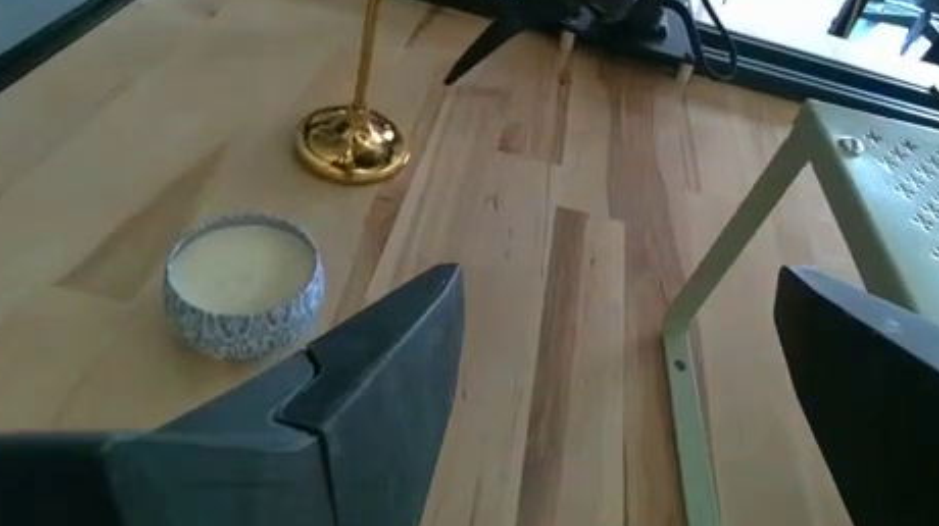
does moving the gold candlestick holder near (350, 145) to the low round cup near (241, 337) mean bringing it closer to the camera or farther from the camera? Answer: Closer.
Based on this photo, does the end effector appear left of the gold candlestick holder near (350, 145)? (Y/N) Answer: N.
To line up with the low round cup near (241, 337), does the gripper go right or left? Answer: Left.
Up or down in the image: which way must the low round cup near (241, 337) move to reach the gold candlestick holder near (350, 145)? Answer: Up.
